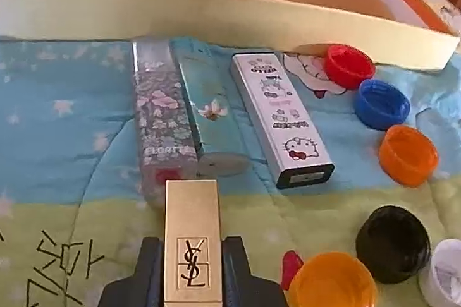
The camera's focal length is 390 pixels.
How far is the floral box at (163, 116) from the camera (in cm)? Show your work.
True span ≈ 2.1 cm
Endpoints: (136, 119), (189, 115)
Span in the image = √((189 − 136)² + (119 − 115)²) = 53 px
Depth = focal length × true span ÷ span in the image = 390 × 2.1 ÷ 53 = 15.5 cm
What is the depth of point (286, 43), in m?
0.218
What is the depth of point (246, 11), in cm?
19.9
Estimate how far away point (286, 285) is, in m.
0.128
